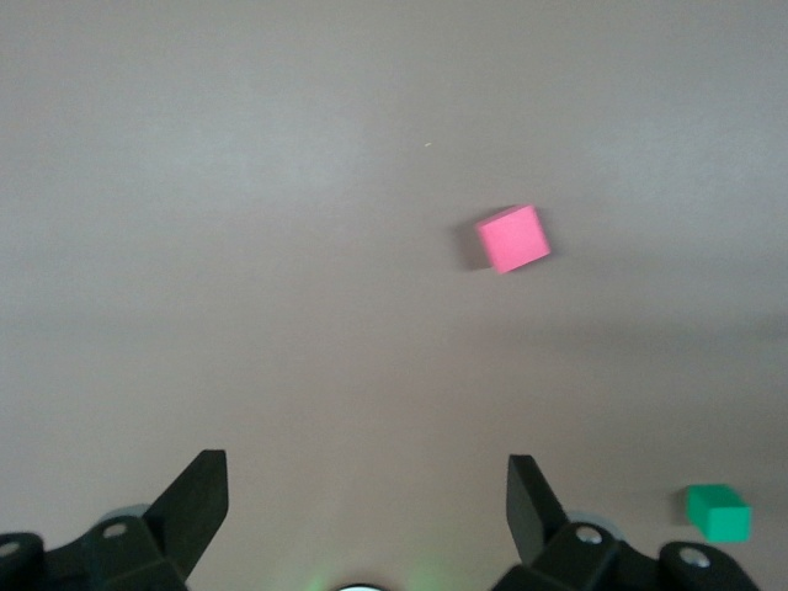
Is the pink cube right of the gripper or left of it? right
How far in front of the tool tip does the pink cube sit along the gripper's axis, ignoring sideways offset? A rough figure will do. approximately 383 mm
